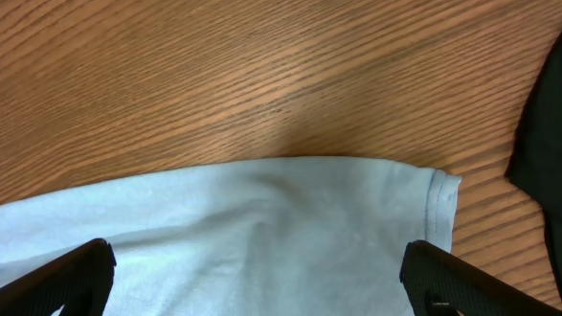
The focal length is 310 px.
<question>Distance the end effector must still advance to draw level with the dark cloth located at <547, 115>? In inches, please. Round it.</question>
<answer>Estimated 4 inches.</answer>
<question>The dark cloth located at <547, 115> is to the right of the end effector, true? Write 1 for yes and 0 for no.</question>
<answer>1</answer>
